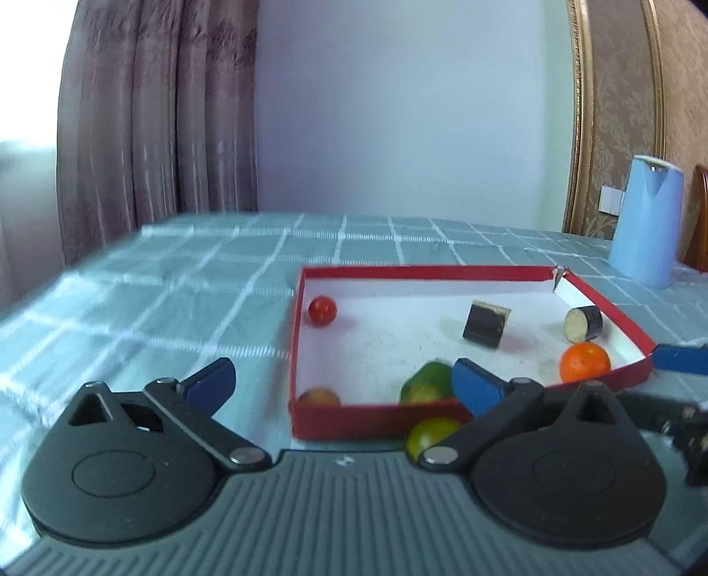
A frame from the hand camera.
depth at the point at (x=577, y=418)	6 centimetres
camera-to-point at (x=470, y=235) distance	62 centimetres
deeper object, the point at (x=501, y=192) vs the point at (x=352, y=407)	The point at (x=501, y=192)
